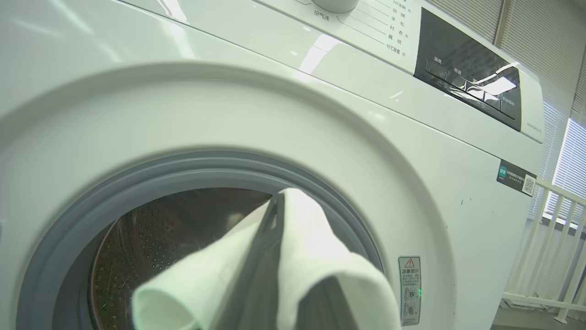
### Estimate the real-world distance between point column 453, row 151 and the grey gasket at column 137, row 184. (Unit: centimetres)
~26.7 cm

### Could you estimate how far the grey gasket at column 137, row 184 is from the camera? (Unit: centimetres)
~15.2 cm

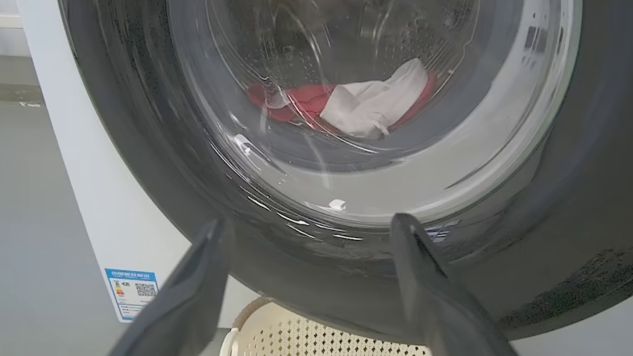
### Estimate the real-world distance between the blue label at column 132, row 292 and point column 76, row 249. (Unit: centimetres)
~25.8 cm

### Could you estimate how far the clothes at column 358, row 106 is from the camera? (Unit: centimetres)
~45.9 cm

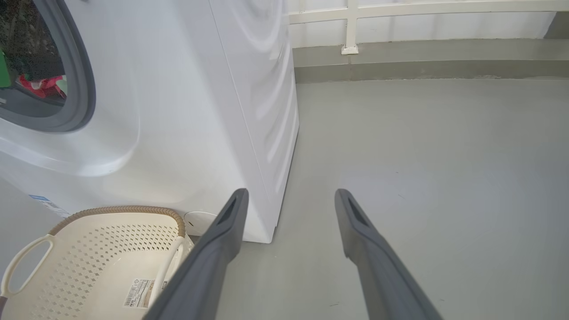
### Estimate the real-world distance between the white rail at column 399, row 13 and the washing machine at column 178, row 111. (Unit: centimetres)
~91.3 cm

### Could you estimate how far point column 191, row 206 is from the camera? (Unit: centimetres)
~36.6 cm

